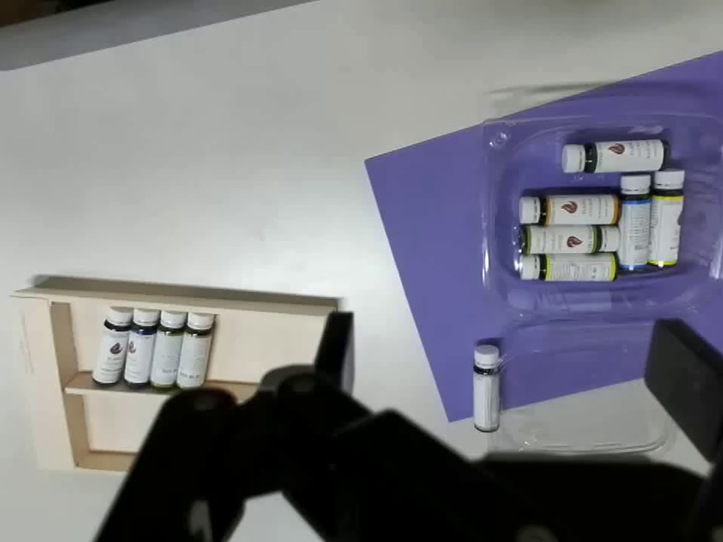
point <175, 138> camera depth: 48.0 centimeters
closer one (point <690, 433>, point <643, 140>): point <690, 433>
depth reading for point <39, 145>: 49.5 centimeters
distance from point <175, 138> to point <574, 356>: 40.1 centimeters
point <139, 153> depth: 48.7 centimeters
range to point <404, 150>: 46.0 centimeters
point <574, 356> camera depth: 49.5 centimeters
